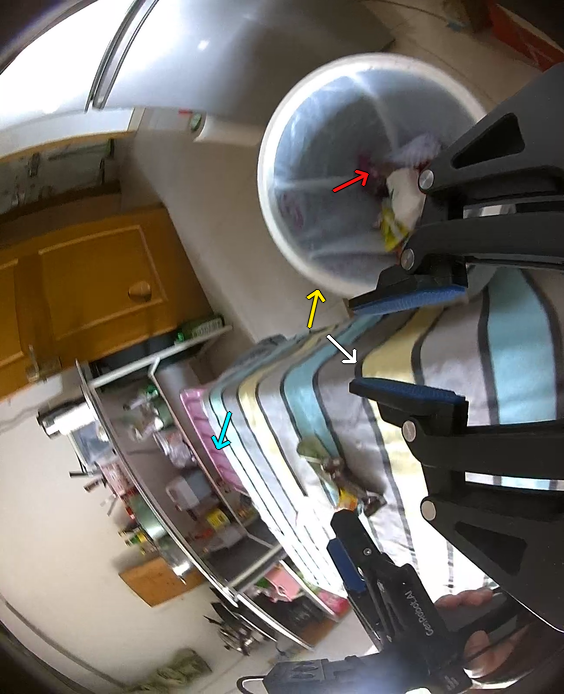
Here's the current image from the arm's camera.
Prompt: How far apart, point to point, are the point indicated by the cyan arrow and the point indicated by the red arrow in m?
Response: 1.088

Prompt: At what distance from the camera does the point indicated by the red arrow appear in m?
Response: 0.315

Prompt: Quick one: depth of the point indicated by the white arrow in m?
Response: 0.223

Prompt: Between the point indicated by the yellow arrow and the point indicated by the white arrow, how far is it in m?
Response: 0.661

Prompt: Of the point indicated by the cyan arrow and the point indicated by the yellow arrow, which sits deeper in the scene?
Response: point indicated by the cyan arrow

